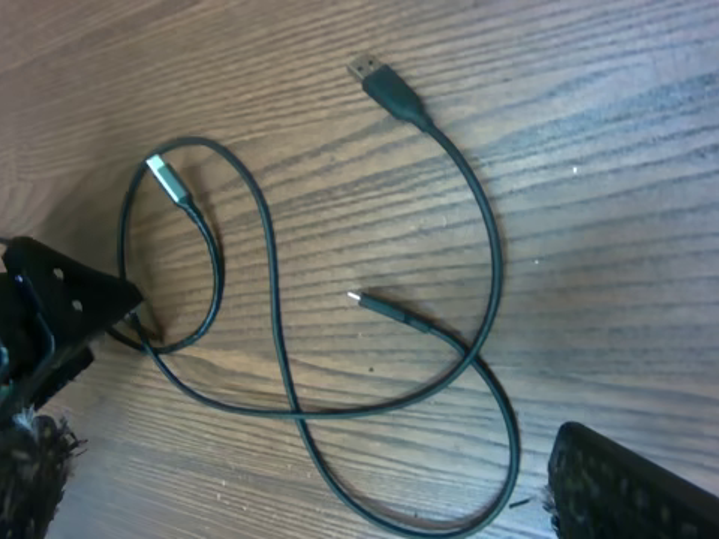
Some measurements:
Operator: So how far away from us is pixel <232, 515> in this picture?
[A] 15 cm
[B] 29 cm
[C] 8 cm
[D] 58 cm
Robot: B
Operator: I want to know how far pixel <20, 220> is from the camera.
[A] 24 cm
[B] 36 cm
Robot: B
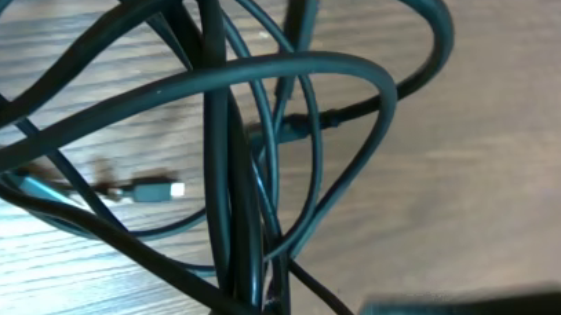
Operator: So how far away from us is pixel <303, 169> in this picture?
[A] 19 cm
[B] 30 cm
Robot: B
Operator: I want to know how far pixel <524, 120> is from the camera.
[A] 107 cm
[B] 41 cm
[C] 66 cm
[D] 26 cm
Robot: B
